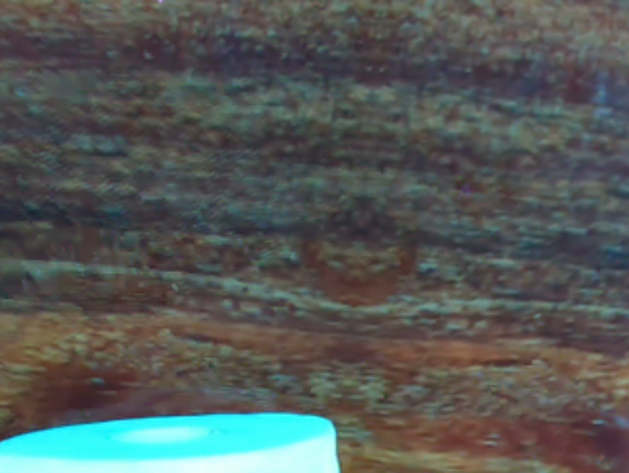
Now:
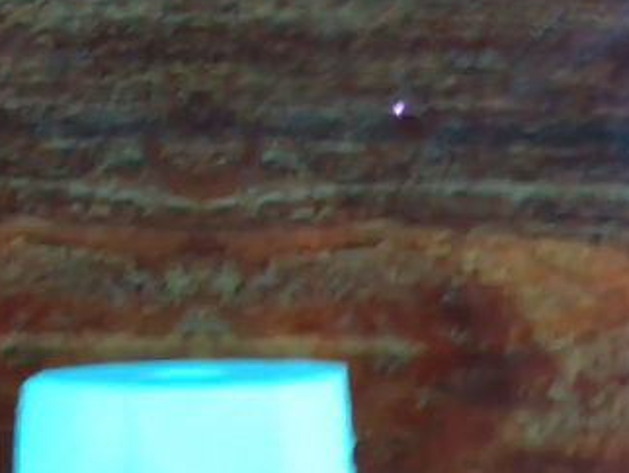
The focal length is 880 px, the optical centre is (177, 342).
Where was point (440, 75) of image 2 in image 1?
[604, 197]
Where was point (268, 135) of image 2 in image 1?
[427, 245]
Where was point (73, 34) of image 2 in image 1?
[240, 132]
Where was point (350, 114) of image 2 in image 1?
[512, 229]
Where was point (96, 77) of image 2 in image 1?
[258, 176]
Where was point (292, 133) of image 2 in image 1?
[451, 245]
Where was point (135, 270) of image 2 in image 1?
[280, 372]
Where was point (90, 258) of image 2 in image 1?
[238, 357]
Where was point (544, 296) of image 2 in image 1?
out of view
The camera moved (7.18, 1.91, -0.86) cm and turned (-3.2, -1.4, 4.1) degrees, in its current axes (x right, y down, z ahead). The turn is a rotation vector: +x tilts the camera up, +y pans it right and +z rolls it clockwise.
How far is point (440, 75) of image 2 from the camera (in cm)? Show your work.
Same point in image 1: (604, 197)
Lens distortion: small
Corrected for the turn = (604, 197) rotated by (3.2, 1.4, -4.1) degrees = (623, 112)
Parallax in x = 623 - 440 = 183 px
Pixels from centre = 623 - 177 = 446 px
Depth = (focal length * move right - pixels from centre * move ahead) / parallax = (880 * 7.18 - 446 * (-0.86)) / 183 = (6318.4 - (-383.56)) / 183 = 6701.96 / 183 = 36.6 cm
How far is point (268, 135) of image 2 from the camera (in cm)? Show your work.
Same point in image 1: (427, 245)
Lens distortion: small
Corrected for the turn = (427, 245) rotated by (3.2, 1.4, -4.1) degrees = (443, 175)
Parallax in x = 443 - 268 = 175 px
Pixels from centre = 443 - 177 = 266 px
Depth = (focal length * move right - pixels from centre * move ahead) / parallax = (880 * 7.18 - 266 * (-0.86)) / 175 = (6318.4 - (-228.76)) / 175 = 6547.16 / 175 = 37.4 cm
